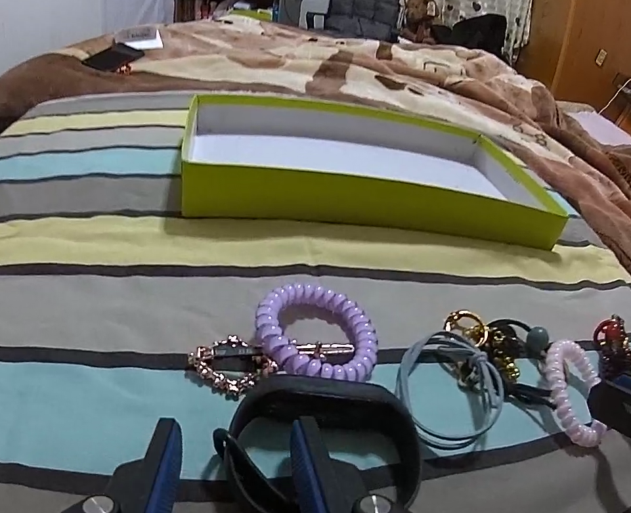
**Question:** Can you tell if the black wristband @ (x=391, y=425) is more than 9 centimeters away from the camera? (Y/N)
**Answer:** Y.

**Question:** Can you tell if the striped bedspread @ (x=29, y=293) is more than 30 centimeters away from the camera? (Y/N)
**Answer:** N.

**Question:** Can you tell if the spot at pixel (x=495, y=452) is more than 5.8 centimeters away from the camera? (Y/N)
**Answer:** Y.

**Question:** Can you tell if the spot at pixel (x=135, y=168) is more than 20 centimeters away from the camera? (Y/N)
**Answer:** Y.

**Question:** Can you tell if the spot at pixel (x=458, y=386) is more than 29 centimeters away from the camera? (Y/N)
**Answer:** N.

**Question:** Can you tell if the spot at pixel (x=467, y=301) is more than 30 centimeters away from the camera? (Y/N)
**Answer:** N.

